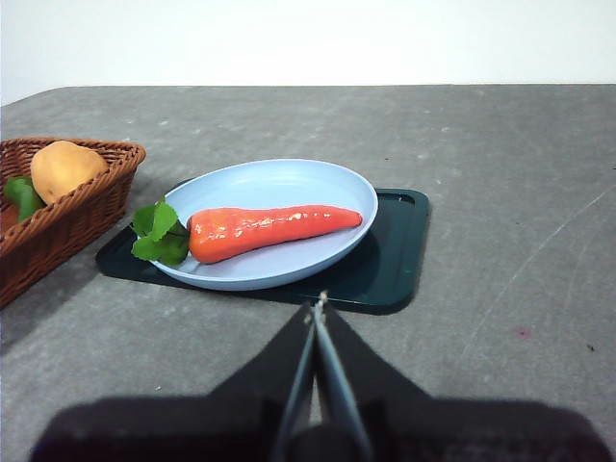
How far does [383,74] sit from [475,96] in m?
0.16

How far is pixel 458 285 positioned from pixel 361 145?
26.7 centimetres

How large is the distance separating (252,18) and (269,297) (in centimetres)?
59.2

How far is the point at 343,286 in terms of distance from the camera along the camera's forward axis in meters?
0.32

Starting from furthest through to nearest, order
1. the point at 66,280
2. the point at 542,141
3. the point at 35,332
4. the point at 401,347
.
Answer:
the point at 542,141
the point at 66,280
the point at 35,332
the point at 401,347

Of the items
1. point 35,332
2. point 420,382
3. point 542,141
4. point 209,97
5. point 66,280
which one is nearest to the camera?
point 420,382

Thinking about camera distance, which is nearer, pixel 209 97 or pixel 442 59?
pixel 442 59

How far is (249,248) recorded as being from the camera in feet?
1.13

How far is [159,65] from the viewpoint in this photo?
84.1cm

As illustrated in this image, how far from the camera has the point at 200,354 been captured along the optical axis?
281mm

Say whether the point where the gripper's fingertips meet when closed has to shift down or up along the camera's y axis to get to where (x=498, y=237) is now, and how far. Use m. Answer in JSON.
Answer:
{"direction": "up", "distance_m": 0.023}

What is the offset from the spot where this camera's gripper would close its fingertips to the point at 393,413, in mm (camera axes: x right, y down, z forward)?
(9, -6, -68)

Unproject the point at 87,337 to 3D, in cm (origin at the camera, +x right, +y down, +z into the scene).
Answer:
(-15.9, 7.5, 30.3)

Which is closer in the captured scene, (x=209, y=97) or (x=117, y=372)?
(x=117, y=372)

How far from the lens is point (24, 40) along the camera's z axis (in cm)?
89.7

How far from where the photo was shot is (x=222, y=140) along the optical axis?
23.25 inches

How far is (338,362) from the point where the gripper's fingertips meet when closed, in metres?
0.03

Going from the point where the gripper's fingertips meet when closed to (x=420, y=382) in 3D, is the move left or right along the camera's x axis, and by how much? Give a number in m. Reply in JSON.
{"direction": "right", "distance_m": 0.059}

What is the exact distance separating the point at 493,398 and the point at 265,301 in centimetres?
16.1

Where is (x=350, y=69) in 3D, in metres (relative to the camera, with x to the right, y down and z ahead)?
(0.059, -0.271, 0.737)

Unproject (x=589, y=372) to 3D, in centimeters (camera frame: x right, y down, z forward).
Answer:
(15.3, 8.0, 24.3)

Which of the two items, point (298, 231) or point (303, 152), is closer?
point (298, 231)

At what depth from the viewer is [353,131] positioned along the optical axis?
0.57 m

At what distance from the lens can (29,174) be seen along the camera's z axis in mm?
474

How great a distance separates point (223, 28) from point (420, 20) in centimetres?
33.7

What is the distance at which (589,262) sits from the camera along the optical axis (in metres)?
0.32

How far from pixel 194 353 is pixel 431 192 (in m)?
0.26
